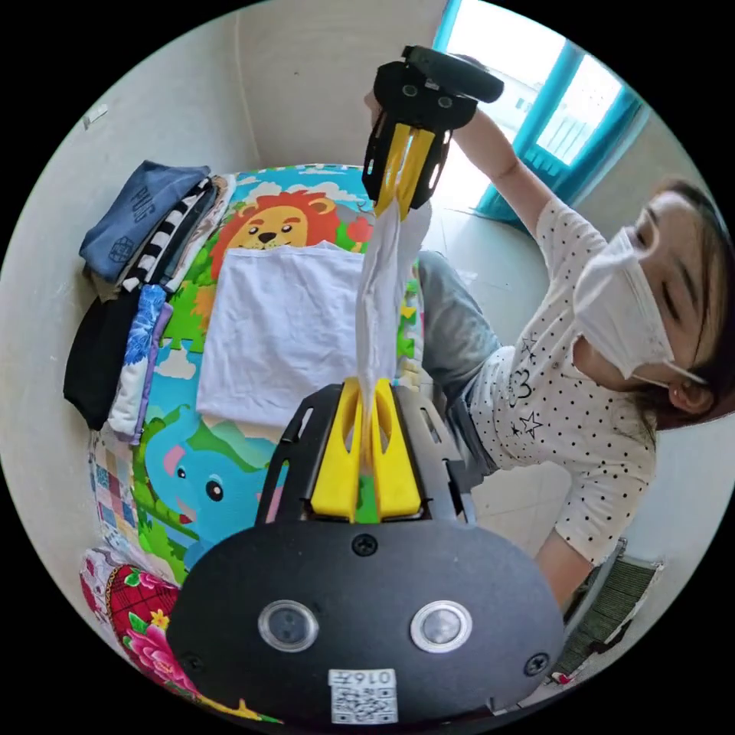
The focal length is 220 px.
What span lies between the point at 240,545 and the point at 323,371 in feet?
1.311

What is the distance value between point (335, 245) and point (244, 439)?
532 millimetres

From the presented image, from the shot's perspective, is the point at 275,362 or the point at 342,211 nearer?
the point at 275,362

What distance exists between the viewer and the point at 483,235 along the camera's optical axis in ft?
5.233

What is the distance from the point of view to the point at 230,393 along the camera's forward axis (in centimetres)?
42.7

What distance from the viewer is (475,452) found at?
64.1cm

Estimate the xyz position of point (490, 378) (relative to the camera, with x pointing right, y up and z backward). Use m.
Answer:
(0.377, -0.015, -0.625)

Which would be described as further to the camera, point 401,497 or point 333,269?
point 333,269

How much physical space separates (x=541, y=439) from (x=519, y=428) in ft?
0.222

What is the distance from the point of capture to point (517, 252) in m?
1.607

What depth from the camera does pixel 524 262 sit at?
5.210 ft

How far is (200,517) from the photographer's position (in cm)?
35.6

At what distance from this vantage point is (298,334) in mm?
444

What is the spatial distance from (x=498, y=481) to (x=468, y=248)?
5.831 ft

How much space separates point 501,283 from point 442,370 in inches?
52.17

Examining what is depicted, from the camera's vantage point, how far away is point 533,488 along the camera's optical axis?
110.6cm

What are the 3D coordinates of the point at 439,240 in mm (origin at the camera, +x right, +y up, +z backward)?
(556, 1096, -1515)

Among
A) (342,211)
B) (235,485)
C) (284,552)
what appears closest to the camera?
(284,552)

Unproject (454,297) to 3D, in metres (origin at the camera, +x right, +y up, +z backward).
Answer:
(0.241, 0.224, -0.580)

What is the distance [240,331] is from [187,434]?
0.292m

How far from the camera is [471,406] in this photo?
2.203ft

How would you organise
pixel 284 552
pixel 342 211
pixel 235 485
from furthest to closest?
pixel 342 211 > pixel 235 485 > pixel 284 552

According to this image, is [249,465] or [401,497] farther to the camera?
[249,465]
